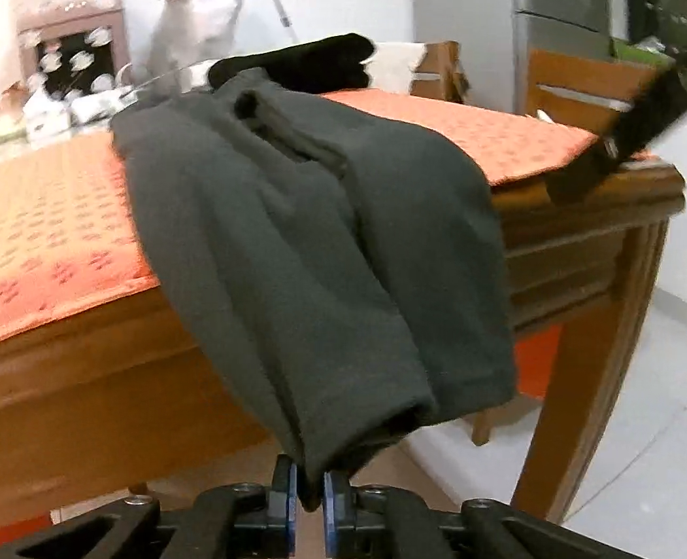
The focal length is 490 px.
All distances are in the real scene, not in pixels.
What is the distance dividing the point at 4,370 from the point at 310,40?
1574 millimetres

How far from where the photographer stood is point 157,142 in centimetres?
26.9

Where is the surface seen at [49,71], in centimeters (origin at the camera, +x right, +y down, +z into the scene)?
(-68.4, -53.0, 94.9)

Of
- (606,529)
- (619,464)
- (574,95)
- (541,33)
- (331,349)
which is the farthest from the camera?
(541,33)

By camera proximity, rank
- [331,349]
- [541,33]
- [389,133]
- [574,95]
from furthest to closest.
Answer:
[541,33]
[574,95]
[389,133]
[331,349]

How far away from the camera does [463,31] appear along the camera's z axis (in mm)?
1476

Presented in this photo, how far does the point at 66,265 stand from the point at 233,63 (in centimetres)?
74.4

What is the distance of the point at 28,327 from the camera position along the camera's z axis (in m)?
0.17

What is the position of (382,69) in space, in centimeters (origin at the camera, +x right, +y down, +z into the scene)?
(13.0, -67.7, 147.0)

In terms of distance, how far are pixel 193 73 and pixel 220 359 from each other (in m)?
1.01

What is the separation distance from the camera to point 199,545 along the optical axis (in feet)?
0.23

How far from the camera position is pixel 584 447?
531 mm

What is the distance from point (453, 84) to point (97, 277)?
1277 millimetres

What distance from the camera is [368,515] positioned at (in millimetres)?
95

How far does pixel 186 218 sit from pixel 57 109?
89.2cm

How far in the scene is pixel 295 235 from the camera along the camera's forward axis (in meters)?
0.21

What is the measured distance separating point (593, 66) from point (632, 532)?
105.9 centimetres

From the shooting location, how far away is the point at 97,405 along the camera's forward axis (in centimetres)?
19.5

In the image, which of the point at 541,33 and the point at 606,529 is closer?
the point at 606,529

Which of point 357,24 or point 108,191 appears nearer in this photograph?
point 108,191

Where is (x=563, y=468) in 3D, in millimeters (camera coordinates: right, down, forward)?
(276, 222, 528)

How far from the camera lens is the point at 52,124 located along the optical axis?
0.85 meters

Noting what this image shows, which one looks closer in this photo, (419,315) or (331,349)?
(331,349)
